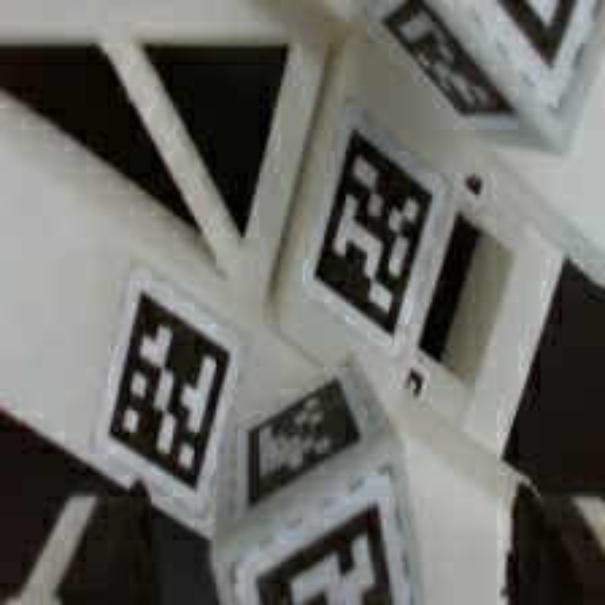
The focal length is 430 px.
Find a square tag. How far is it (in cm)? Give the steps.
Position in the image: (174, 365)
Edges: (109, 374), (229, 404)
Size in pixels = √((229 - 109)² + (404 - 374)²) = 124 px
Actual size ≈ 2.5 cm
Depth = focal length × actual size / size in pixels = 430 × 2.5 / 124 = 8.7 cm
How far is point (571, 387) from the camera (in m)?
0.214
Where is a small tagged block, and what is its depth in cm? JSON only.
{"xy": [314, 501], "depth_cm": 6.7}
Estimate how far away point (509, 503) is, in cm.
10.8
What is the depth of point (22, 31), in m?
0.090
